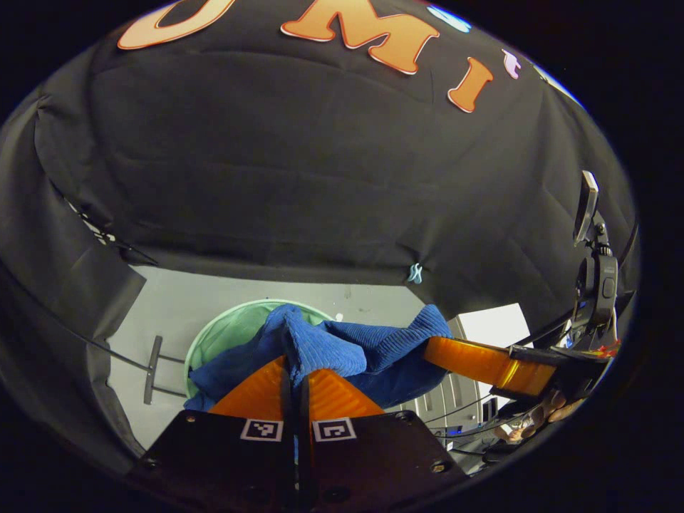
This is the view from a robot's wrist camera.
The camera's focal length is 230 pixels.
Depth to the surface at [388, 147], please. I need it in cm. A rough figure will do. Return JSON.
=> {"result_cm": 54}
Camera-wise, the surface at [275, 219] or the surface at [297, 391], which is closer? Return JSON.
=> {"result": "surface at [297, 391]"}
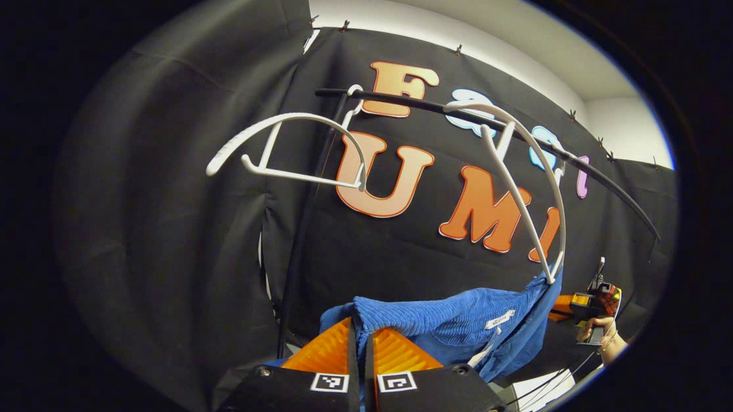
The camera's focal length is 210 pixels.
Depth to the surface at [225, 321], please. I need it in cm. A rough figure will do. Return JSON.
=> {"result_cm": 56}
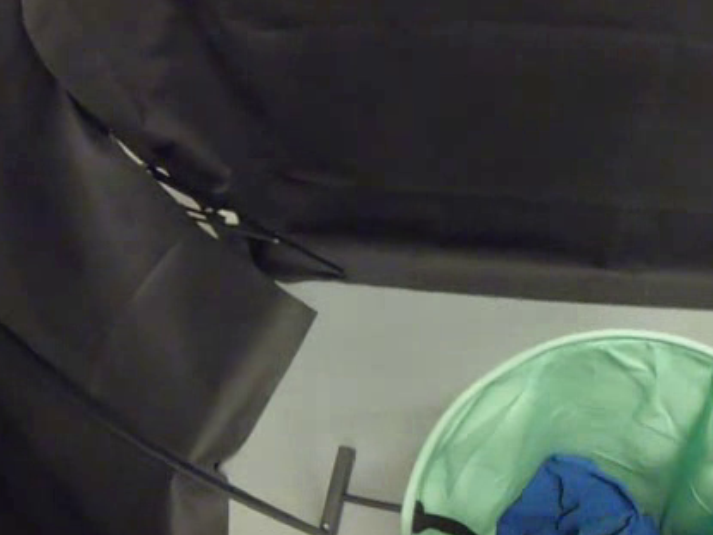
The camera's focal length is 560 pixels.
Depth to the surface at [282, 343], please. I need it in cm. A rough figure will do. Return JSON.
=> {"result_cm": 112}
